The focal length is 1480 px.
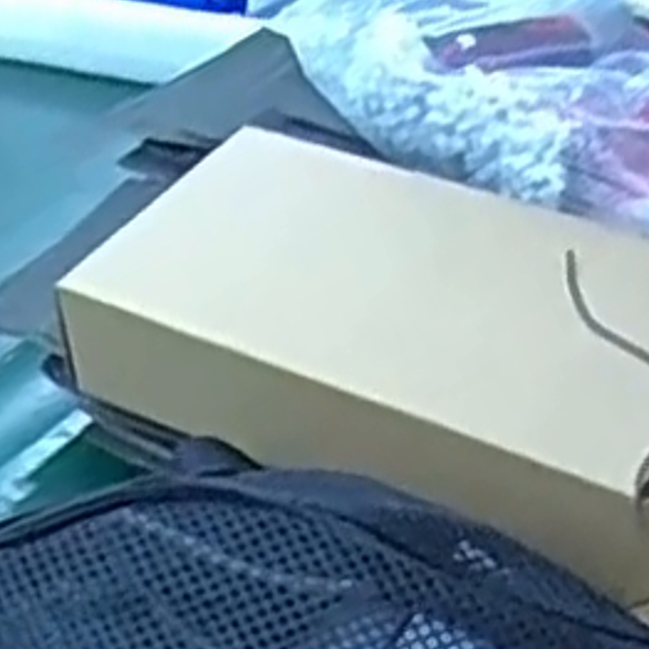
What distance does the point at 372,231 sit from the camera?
1.789 feet

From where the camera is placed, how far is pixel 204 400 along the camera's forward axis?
0.53 m

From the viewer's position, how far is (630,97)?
0.58 m

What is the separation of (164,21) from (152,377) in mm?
428

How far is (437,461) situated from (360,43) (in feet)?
0.71

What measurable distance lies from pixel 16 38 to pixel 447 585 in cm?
61.7

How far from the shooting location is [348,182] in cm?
55.7

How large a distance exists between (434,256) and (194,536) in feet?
0.51

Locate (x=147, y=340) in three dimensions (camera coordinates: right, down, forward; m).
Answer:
(-0.064, 0.006, 0.532)

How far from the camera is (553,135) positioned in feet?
1.82

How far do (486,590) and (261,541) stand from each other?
0.218ft

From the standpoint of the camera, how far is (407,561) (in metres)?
0.42

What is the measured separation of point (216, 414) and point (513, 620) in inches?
6.22

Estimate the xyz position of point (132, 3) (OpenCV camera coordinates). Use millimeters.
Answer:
(-119, -198, 933)

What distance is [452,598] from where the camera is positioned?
0.42m

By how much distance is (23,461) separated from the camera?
61.8cm

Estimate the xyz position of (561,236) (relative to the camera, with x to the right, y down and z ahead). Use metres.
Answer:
(0.085, -0.031, 0.537)

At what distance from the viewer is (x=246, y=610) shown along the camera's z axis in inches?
16.88
